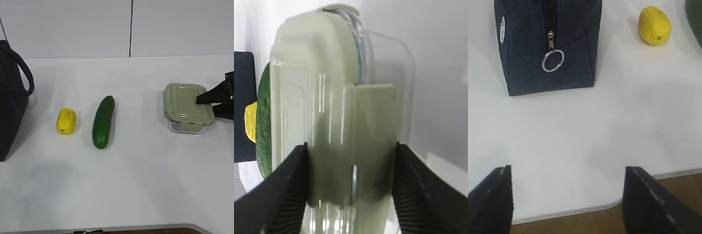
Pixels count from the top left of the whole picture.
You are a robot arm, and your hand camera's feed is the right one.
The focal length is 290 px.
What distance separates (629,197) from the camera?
111mm

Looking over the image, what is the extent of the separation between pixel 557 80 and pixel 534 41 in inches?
2.94

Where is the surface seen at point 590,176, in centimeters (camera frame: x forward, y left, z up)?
(36.7, -0.6, -7.5)

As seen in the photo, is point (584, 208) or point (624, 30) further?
point (624, 30)

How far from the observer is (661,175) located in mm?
375

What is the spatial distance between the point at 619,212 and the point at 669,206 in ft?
1.000

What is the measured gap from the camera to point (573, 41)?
379mm

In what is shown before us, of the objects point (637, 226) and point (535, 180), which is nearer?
point (637, 226)

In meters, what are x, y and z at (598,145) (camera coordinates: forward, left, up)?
(0.391, -0.018, -0.038)

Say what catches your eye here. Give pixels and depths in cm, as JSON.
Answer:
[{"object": "lemon", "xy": [654, 25], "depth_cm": 47.4}, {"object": "bag", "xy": [545, 32], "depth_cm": 35.6}]

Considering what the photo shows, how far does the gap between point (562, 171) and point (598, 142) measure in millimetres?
64

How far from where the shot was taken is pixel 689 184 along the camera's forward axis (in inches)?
16.88

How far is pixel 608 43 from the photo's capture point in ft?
1.638

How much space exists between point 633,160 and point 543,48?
188 mm

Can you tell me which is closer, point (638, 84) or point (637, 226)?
point (637, 226)

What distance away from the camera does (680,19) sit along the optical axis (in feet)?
1.773

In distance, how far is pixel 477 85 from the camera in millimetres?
435

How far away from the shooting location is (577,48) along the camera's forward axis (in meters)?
0.390
